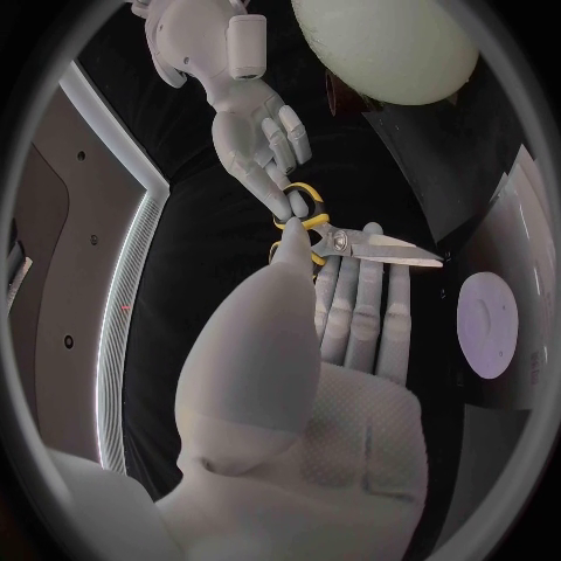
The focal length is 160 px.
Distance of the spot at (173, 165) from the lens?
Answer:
About 1133 mm.
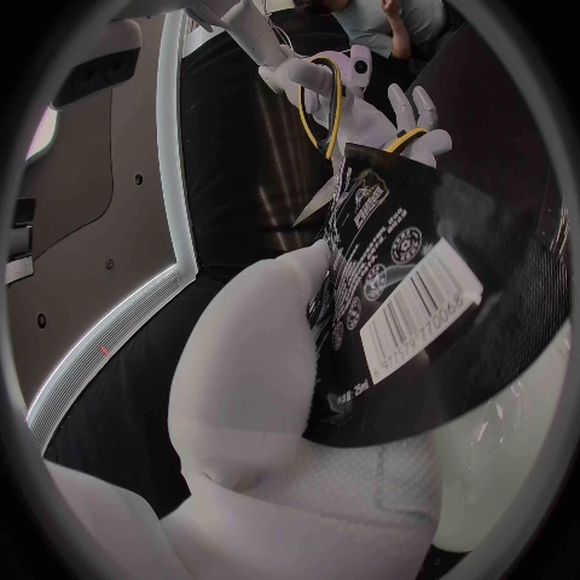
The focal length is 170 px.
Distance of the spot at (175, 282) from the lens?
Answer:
About 1303 mm.
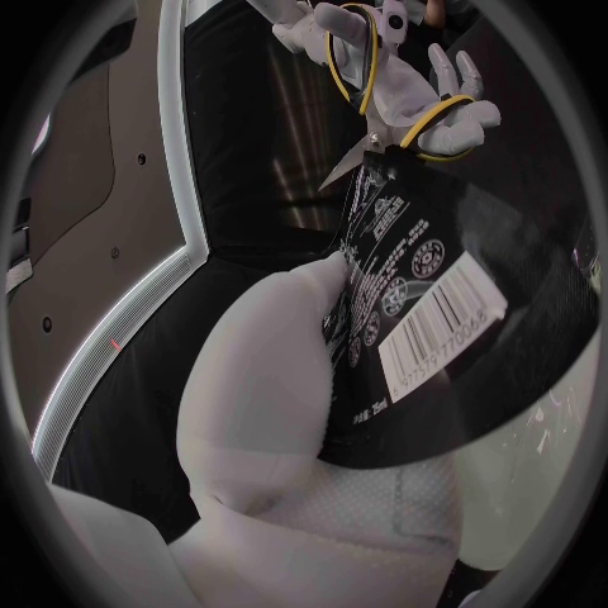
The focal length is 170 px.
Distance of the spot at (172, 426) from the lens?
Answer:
About 529 mm.
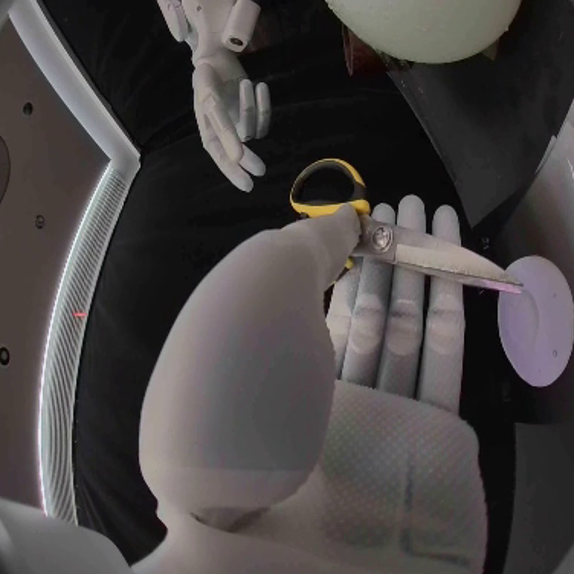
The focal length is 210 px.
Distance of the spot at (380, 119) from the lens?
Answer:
About 679 mm.
